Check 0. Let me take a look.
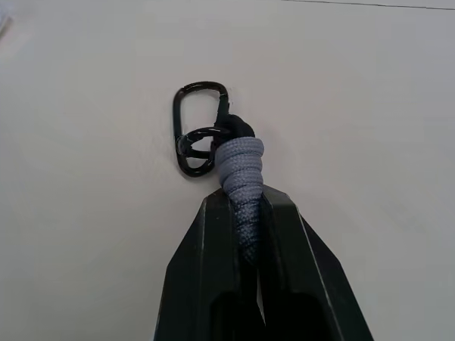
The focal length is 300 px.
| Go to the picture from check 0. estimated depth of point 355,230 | 101 millimeters |
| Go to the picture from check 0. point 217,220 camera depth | 68 millimeters |
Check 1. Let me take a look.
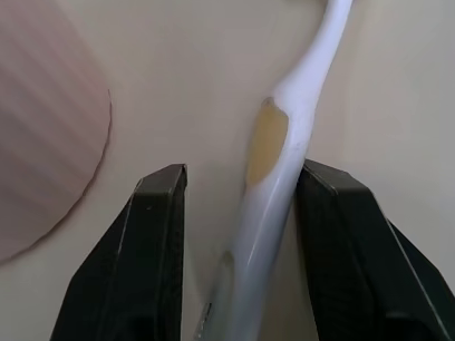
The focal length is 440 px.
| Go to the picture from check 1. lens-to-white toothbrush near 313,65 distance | 112 millimeters |
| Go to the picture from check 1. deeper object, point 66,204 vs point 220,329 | point 66,204 |
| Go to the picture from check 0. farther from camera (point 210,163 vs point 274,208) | point 210,163 |
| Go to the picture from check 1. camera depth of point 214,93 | 126 millimeters |
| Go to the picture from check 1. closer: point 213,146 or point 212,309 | point 212,309 |
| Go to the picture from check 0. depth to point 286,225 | 68 millimeters |
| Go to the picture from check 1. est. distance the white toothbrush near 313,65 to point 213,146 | 34 millimeters |
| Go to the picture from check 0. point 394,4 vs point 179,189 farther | point 394,4 |
